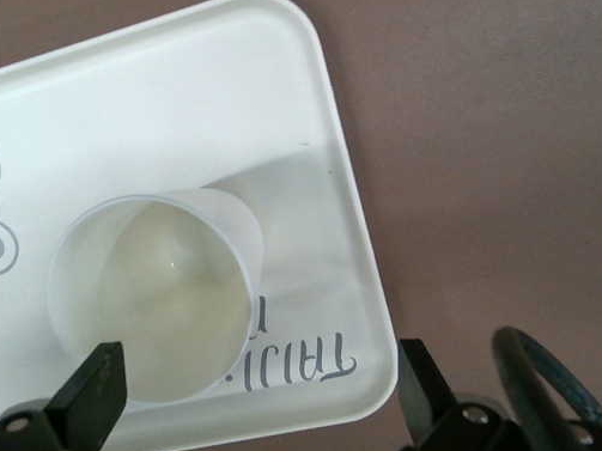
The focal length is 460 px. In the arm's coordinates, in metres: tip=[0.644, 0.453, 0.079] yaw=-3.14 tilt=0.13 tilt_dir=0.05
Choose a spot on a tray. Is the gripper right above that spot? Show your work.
Tray: at (210, 93)
Going straight down, the gripper lands at: (289, 274)
Offset right in the picture ≈ -0.039 m
Offset up in the picture ≈ 0.093 m
Picture right, in the arm's axes = (cos(yaw), sin(yaw)) = (cos(-3.14), sin(-3.14)) = (-1.000, -0.002)
Picture up, in the arm's axes = (-sin(yaw), cos(yaw)) = (0.002, -1.000)
Move = offset right · picture right + offset up · picture up = -0.039 · (-1.000, -0.002) + 0.093 · (0.002, -1.000) = (0.039, -0.093) m
Target = tip + move = (0.644, 0.453) + (0.039, -0.093) = (0.683, 0.360) m
Distance to move = √(0.039² + (-0.093)²) = 0.101 m
Lined up (within 0.02 m)? 0.101 ≥ 0.02, so no
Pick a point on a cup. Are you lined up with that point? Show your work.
Cup: at (153, 273)
Going straight down, the gripper lands at: (289, 274)
Offset right in the picture ≈ -0.068 m
Offset up in the picture ≈ 0.003 m
Picture right, in the arm's axes = (cos(yaw), sin(yaw)) = (cos(-3.14), sin(-3.14)) = (-1.000, -0.002)
Picture up, in the arm's axes = (-sin(yaw), cos(yaw)) = (0.002, -1.000)
Move = offset right · picture right + offset up · picture up = -0.068 · (-1.000, -0.002) + 0.003 · (0.002, -1.000) = (0.068, -0.003) m
Target = tip + move = (0.644, 0.453) + (0.068, -0.003) = (0.712, 0.450) m
Distance to move = √(0.068² + (-0.003)²) = 0.068 m
Lined up (within 0.02 m)? 0.068 ≥ 0.02, so no
